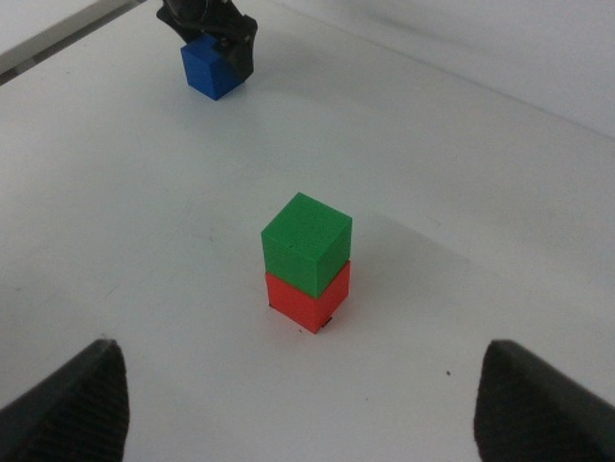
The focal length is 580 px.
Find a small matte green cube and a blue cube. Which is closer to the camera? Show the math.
Small matte green cube: at (305, 236), depth ≈ 42.6 cm
Blue cube: at (209, 71), depth ≈ 64.4 cm
Compare the depths: 42.6 < 64.4
Closer to the camera: small matte green cube
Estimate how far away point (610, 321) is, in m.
0.48
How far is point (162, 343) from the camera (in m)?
0.49
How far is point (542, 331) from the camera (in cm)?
47.7
